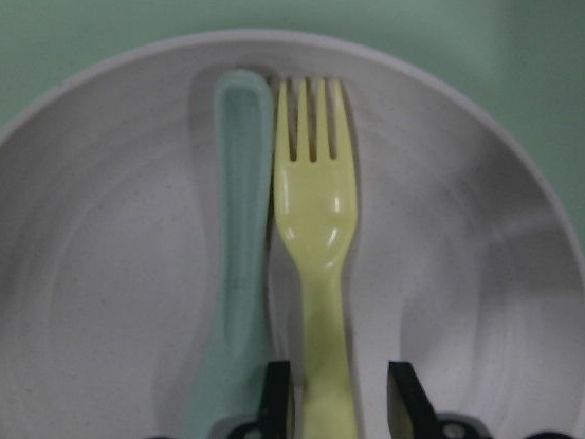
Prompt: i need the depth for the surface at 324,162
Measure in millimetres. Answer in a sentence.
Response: In camera coordinates, the surface at 324,162 has a depth of 144 mm.

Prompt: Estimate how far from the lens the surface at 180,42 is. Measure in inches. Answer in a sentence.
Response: The surface at 180,42 lies at roughly 5.0 in from the camera.

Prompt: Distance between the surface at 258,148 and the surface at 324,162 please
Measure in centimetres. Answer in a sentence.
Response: The estimated distance from the surface at 324,162 to the surface at 258,148 is 2.0 cm.

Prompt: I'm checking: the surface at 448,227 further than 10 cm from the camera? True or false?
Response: True.

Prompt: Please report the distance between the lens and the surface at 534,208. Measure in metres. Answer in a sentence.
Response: The surface at 534,208 is at a depth of 0.150 m.

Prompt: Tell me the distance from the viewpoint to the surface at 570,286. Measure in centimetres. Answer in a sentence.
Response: The estimated depth of the surface at 570,286 from the camera is 16.2 cm.

